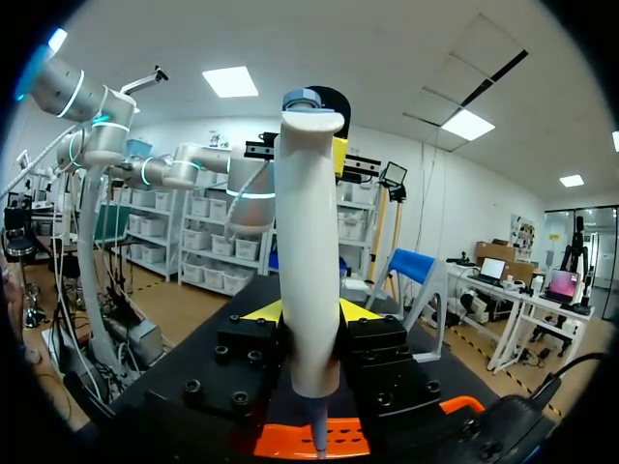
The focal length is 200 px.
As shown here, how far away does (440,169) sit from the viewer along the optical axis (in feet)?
8.985

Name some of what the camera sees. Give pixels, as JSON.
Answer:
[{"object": "pipette", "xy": [309, 243]}]

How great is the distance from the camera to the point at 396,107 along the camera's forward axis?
207.1 centimetres

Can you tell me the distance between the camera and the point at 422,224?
272.7cm

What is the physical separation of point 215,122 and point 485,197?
489.8cm

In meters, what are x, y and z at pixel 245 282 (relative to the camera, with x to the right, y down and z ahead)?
(-0.790, 0.650, 2.203)

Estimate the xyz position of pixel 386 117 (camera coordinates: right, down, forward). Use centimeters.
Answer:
(98.3, -147.4, 235.7)

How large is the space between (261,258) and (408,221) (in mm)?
2055

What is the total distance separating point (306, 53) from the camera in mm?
1408

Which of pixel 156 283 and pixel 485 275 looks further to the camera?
pixel 156 283

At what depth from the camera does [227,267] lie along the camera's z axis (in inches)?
97.48

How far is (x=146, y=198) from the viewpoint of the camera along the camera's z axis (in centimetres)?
239.0

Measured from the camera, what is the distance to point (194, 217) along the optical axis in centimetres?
224.3

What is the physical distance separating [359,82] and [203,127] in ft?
8.443

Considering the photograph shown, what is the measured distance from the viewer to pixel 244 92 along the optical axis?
2.099m

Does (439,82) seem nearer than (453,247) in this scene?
Yes

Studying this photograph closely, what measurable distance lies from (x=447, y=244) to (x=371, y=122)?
218.0 cm
